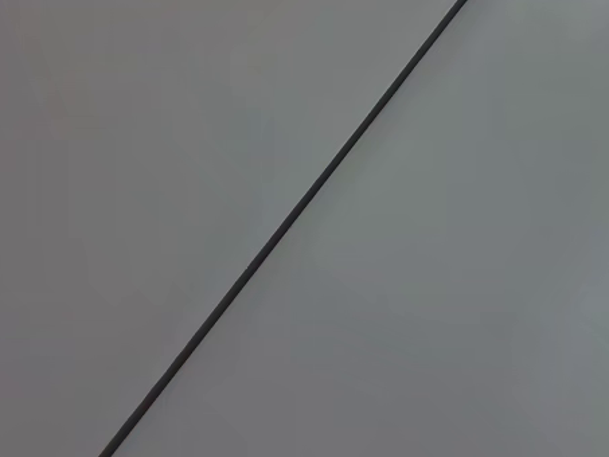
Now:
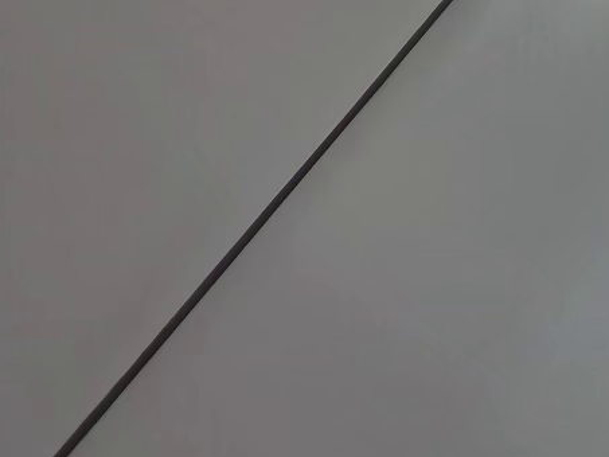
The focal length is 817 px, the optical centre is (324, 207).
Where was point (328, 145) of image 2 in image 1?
[349, 148]
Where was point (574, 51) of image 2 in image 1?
[588, 45]
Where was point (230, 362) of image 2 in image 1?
[263, 360]
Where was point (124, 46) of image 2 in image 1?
[150, 62]
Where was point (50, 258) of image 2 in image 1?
[90, 268]
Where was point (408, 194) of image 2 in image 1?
[428, 192]
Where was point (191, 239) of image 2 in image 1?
[222, 245]
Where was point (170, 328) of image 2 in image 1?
[205, 330]
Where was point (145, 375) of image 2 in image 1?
[184, 376]
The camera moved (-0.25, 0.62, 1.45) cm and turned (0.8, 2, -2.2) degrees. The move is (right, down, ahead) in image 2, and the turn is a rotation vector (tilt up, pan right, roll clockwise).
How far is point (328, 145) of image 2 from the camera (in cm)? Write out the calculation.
Same point in image 1: (349, 148)
Lens distortion: small
Without the rotation = (349, 148) rotated by (-0.8, -2, 2.2) degrees = (322, 160)
Disparity in y = 160 − 145 = 15 px
Pixels from centre = 160 − 207 = -47 px
Depth = (focal length × move down − pixels from centre × move ahead) / disparity = (817 × 0.62 − (-47) × 1.45) / 15 = (506.54 − (-68.15)) / 15 = 574.69 / 15 = 38.3 cm
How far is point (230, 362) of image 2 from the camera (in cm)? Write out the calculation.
Same point in image 1: (263, 360)
Lens distortion: small
Without the rotation = (263, 360) rotated by (-0.8, -2, 2.2) degrees = (228, 369)
Disparity in y = 369 − 362 = 7 px, too small to triangulate
Depth by eye ≈ 34.4 cm
